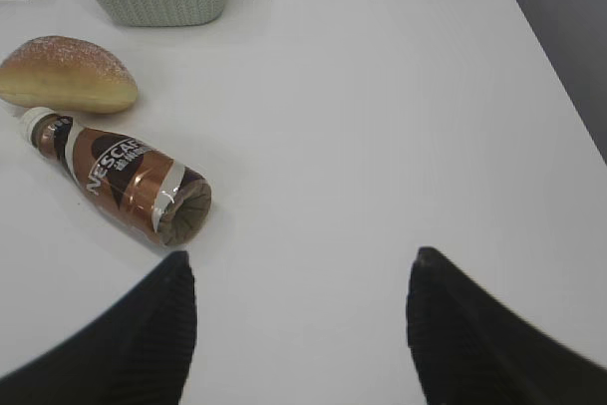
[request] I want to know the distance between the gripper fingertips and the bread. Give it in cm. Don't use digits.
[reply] thirty-six centimetres
